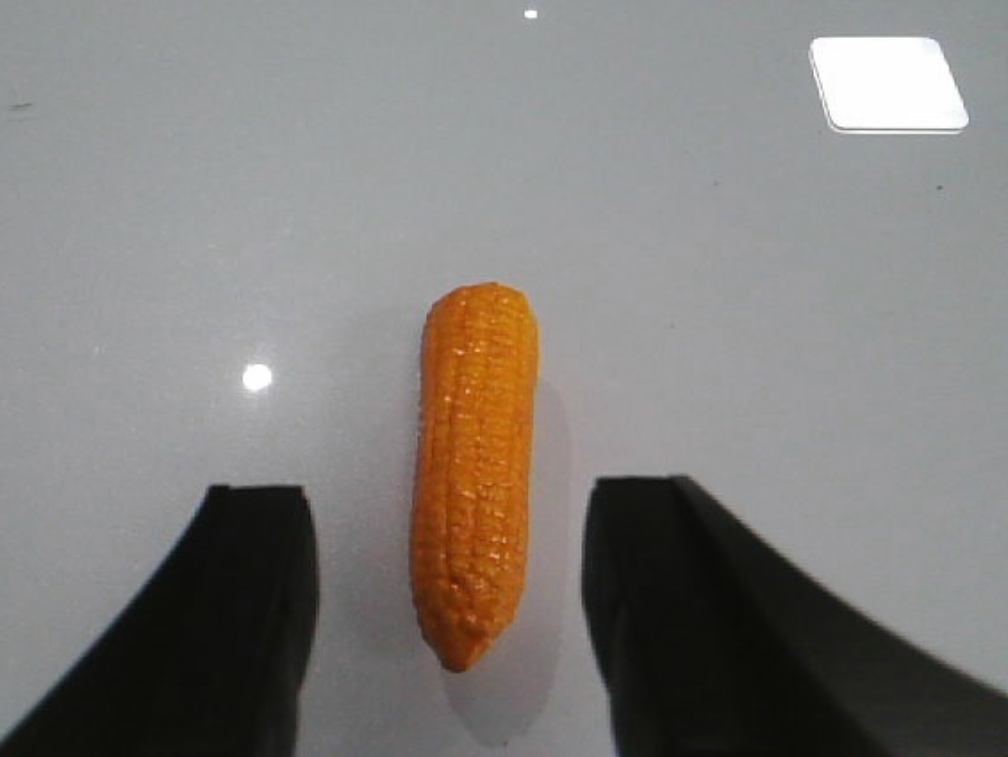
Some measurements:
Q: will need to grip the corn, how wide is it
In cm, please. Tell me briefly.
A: About 3.6 cm across.
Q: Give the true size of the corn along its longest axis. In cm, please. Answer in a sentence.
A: I'd say 13.5 cm.
